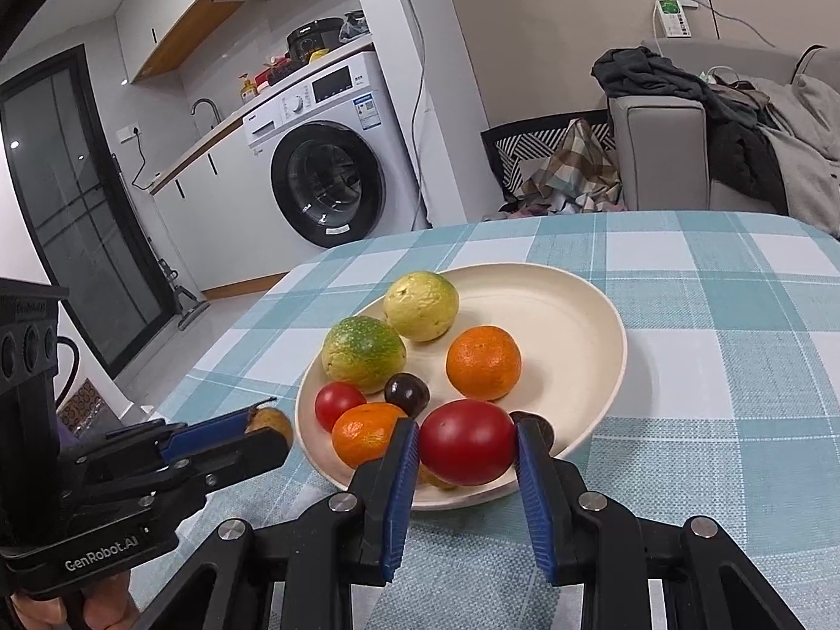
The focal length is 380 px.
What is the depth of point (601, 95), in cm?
119.3
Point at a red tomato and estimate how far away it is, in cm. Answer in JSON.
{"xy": [466, 437], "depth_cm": 10.9}
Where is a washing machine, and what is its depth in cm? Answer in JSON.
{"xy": [326, 141], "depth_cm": 102.3}
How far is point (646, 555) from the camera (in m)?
0.06
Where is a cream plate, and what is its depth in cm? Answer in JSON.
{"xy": [564, 324], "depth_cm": 23.4}
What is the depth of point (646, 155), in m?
0.68
